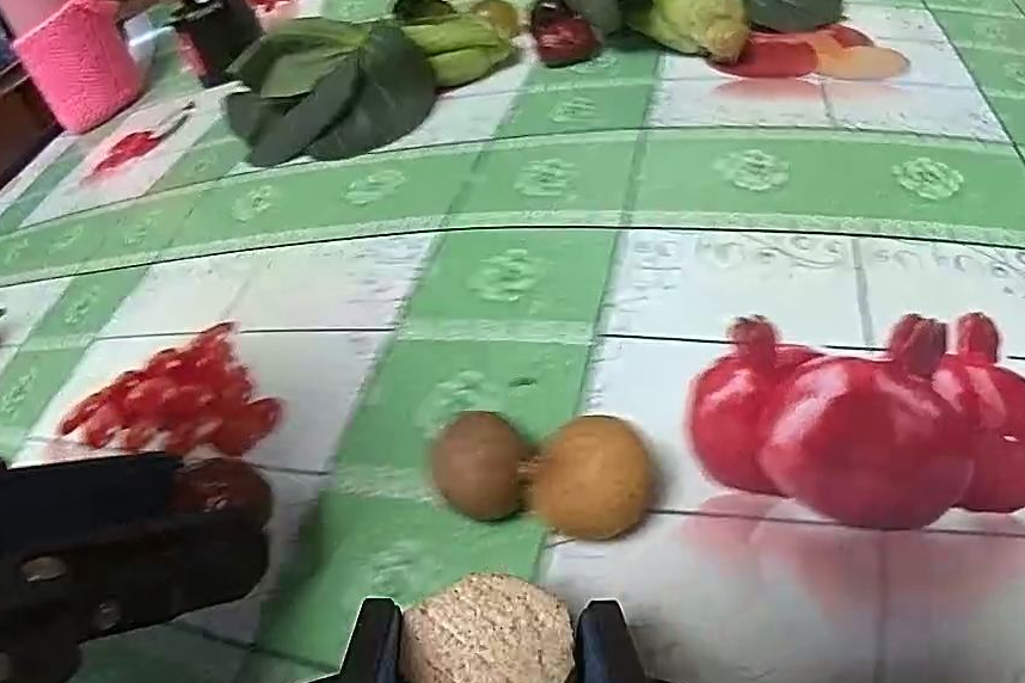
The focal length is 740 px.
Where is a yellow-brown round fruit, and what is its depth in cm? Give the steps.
Location: (593, 475)
Endpoints: (529, 478), (654, 478)
Span in the image = 654 - 529 = 125 px
Actual span ≈ 2.4 cm
Distance from the camera = focal length · actual span / span in the image = 740 · 2.4 / 125 = 14.2 cm
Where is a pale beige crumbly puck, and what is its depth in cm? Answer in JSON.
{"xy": [486, 659], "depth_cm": 11.1}
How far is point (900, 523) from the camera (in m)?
0.129
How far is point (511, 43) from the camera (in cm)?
30.3
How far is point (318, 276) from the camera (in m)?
0.236
